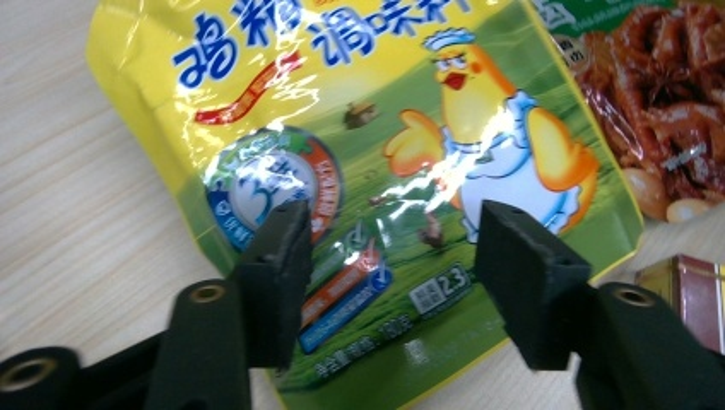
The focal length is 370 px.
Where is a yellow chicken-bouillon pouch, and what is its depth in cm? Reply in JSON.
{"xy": [385, 103], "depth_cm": 12.3}
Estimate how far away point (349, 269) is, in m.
0.118
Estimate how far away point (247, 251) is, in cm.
7.2
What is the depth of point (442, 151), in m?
0.125
